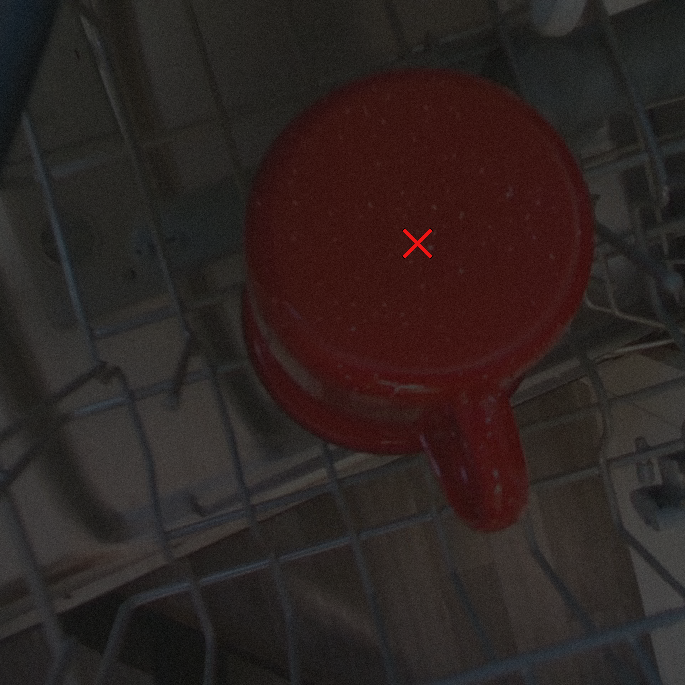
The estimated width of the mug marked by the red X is 7.5 cm.
